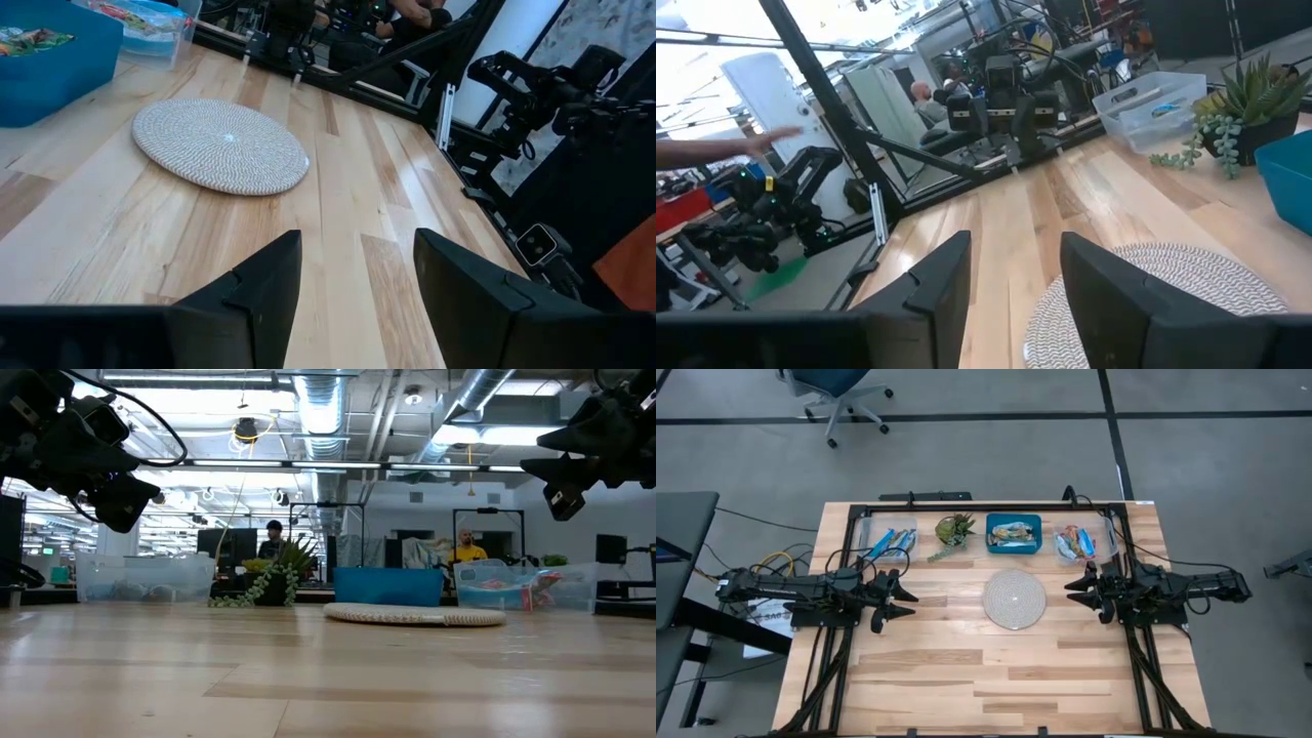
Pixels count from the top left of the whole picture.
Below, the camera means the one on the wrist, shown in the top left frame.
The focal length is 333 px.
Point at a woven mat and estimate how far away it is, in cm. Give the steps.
Position in the image: (222, 145)
Endpoints: (134, 119), (306, 171)
Span in the image = √((306 − 134)² + (171 − 119)²) = 180 px
Physical span ≈ 19.2 cm
Depth = focal length × physical span ÷ span in the image = 333 × 19.2 ÷ 180 = 35.5 cm
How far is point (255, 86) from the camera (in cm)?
58.3
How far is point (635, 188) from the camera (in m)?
1.78
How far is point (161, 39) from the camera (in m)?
0.48
